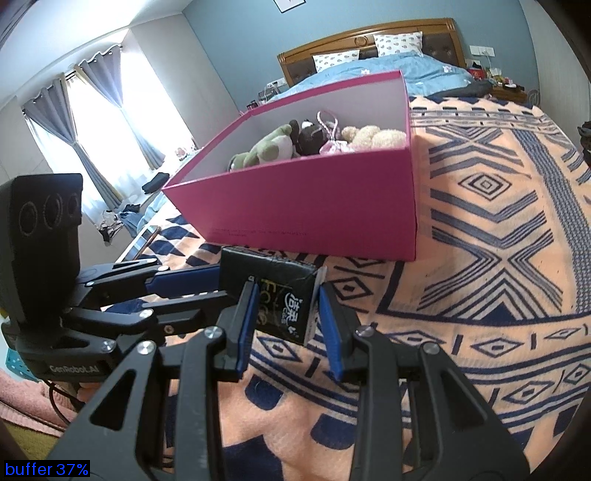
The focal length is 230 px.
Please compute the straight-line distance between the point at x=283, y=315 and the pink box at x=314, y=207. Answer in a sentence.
The straight-line distance between the point at x=283, y=315 and the pink box at x=314, y=207 is 8.6 centimeters.
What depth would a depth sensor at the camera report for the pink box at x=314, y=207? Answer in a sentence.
The depth of the pink box at x=314, y=207 is 17.0 centimeters.
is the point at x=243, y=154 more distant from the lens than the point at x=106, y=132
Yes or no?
no
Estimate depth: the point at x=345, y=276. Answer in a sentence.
The camera is separated from the point at x=345, y=276 by 19.1 centimeters.
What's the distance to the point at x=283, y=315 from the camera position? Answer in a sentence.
Relative to the camera, the point at x=283, y=315 sits at a depth of 11.8 centimeters.
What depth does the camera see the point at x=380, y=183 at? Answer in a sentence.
Measured from the camera, the point at x=380, y=183 is 12.8 centimeters away.
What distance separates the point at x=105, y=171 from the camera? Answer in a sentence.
The estimated depth of the point at x=105, y=171 from the camera is 175.8 centimeters.
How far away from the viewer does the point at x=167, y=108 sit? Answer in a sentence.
The camera sees the point at x=167, y=108 at a depth of 202.1 centimeters.
